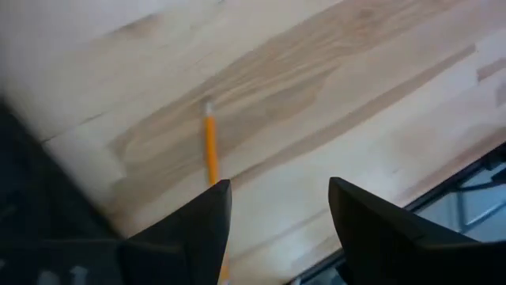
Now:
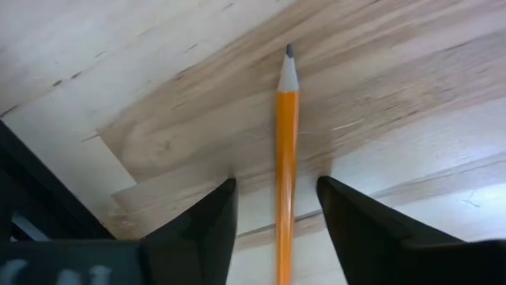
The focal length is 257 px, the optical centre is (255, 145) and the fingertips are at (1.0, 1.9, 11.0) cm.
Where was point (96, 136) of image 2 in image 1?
[107, 146]
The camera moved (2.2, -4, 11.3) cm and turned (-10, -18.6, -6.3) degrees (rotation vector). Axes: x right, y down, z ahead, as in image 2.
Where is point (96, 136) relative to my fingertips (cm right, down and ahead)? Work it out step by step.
Match in image 1: (107, 146)
Lens distortion: small
With the camera's turn undone = (107, 146) rotated by (10, 18.6, 6.3) degrees = (205, 93)
Shift in x = 205 - 96 = 109 px
Pixels from centre = 205 - 255 = -50 px
Depth = (focal length * move right - pixels from centre * move ahead) / shift = (257 * 2.2 - (-50) * 11.3) / 109 = (565.4 - (-565)) / 109 = 1130.4 / 109 = 10.4 cm
Right of the camera = (x - centre x) * depth / focal length = (96 - 255) * 10.4 / 257 = -6.4 cm
Down from the camera = (y - centre y) * depth / focal length = (136 - 145) * 10.4 / 257 = -0.4 cm
Offset = (right, down, depth) - fingertips = (-6.4, -0.4, 10.4) - (1.0, 1.9, 11.0) = (-7.4, -2.3, -0.6) cm
Is that point where the fingertips would close? no
